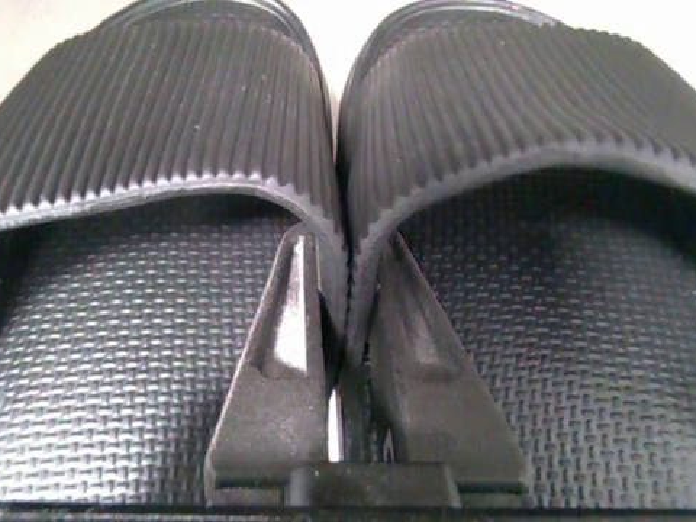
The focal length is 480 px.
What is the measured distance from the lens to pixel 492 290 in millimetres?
126

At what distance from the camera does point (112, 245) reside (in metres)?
0.118

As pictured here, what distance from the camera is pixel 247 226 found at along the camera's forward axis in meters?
0.126

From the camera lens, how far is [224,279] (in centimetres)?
12.1

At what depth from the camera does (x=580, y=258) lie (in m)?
0.129

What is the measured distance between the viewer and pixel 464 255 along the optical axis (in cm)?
13.0

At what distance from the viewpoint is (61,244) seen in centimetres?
11.5

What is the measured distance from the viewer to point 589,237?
0.437ft
